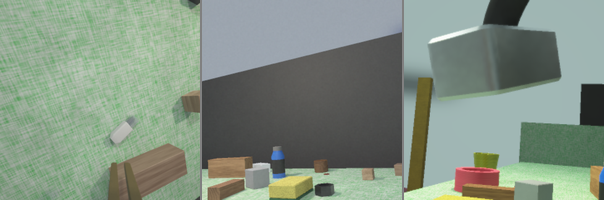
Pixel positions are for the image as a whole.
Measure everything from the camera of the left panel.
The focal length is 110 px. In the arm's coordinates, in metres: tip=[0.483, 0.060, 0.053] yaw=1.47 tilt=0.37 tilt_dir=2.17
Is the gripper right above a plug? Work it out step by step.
Plug: pixel (123, 129)
Spot straight below the gripper: (103, 138)
Error right in the picture ≈ 0.025 m
Error up in the picture ≈ 0.015 m
Picture right, in the arm's axes = (cos(yaw), sin(yaw)) = (cos(1.47), sin(1.47)) = (0.101, 0.995)
Picture up, in the arm's axes = (-sin(yaw), cos(yaw)) = (-0.995, 0.101)
Move = error right × picture right + error up × picture up = 0.025 × (0.101, 0.995) + 0.015 × (-0.995, 0.101) = (-0.012, 0.026) m
Target = tip + move = (0.483, 0.060) + (-0.012, 0.026) = (0.471, 0.086) m
Distance to move = √((-0.012)² + 0.026²) = 0.029 m
Lined up (within 0.02 m)? 0.029 ≥ 0.02, so no
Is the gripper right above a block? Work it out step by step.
Block: pixel (152, 170)
Spot straight below the gripper: (103, 138)
Error right in the picture ≈ 0.059 m
Error up in the picture ≈ -0.038 m
Picture right, in the arm's axes = (cos(yaw), sin(yaw)) = (cos(1.47), sin(1.47)) = (0.101, 0.995)
Picture up, in the arm's axes = (-sin(yaw), cos(yaw)) = (-0.995, 0.101)
Move = error right × picture right + error up × picture up = 0.059 × (0.101, 0.995) + (-0.038) × (-0.995, 0.101) = (0.044, 0.055) m
Target = tip + move = (0.483, 0.060) + (0.044, 0.055) = (0.527, 0.115) m
Distance to move = √(0.044² + 0.055²) = 0.070 m
Lined up (within 0.02 m)? 0.070 ≥ 0.02, so no
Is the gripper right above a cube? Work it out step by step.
Cube: pixel (198, 101)
Spot straight below the gripper: (103, 138)
Error right in the picture ≈ 0.138 m
Error up in the picture ≈ 0.053 m
Picture right, in the arm's axes = (cos(yaw), sin(yaw)) = (cos(1.47), sin(1.47)) = (0.101, 0.995)
Picture up, in the arm's axes = (-sin(yaw), cos(yaw)) = (-0.995, 0.101)
Move = error right × picture right + error up × picture up = 0.138 × (0.101, 0.995) + 0.053 × (-0.995, 0.101) = (-0.039, 0.143) m
Target = tip + move = (0.483, 0.060) + (-0.039, 0.143) = (0.444, 0.203) m
Distance to move = √((-0.039)² + 0.143²) = 0.148 m
Lined up (within 0.02 m)? 0.148 ≥ 0.02, so no
